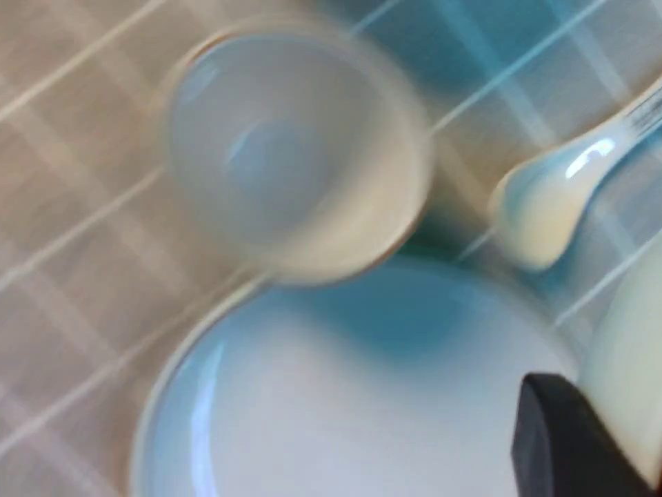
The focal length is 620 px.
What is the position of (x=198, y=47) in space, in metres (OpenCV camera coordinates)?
(-0.047, -0.071, 0.225)

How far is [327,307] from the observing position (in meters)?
0.226

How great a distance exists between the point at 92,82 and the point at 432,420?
0.174m

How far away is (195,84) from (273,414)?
0.403ft

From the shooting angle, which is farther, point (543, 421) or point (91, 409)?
point (91, 409)

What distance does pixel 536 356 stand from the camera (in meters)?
0.233

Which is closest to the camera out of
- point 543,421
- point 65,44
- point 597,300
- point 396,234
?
point 543,421

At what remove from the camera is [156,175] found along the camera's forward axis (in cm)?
22.6

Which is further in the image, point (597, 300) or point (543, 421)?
point (597, 300)

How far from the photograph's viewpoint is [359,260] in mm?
167

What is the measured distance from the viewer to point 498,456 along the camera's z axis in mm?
244

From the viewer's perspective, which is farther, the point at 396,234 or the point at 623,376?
the point at 396,234

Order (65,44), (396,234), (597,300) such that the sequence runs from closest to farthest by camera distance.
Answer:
1. (396,234)
2. (65,44)
3. (597,300)

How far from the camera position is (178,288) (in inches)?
9.03

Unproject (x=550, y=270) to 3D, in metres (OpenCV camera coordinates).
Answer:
(0.088, 0.009, 0.249)

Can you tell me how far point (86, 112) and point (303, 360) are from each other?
0.381 feet

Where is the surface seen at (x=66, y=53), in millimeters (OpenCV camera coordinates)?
(-90, -67, 219)

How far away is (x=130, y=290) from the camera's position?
22.7 cm

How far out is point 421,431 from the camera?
240 millimetres

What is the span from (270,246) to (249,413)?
62 millimetres

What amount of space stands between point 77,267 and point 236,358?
64mm

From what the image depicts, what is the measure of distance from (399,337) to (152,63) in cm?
13.3

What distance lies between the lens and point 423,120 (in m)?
0.238
